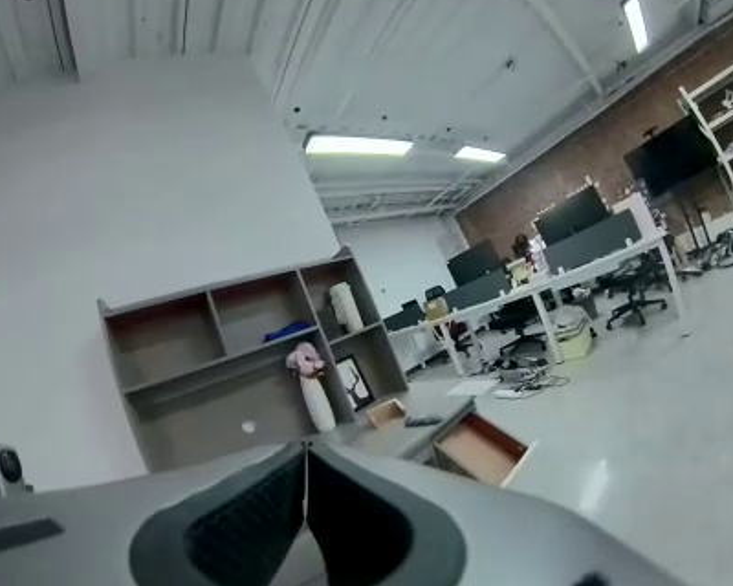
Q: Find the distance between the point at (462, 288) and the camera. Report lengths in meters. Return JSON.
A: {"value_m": 3.05}
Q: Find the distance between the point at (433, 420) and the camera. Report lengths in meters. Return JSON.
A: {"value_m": 0.65}
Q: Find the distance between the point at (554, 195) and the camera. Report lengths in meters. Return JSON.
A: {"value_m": 4.24}
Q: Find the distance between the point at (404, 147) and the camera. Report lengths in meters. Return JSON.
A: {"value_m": 2.65}
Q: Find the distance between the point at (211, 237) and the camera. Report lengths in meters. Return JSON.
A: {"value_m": 0.90}
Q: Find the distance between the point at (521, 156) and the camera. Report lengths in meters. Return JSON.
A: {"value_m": 4.52}
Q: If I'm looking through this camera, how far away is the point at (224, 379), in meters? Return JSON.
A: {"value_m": 0.78}
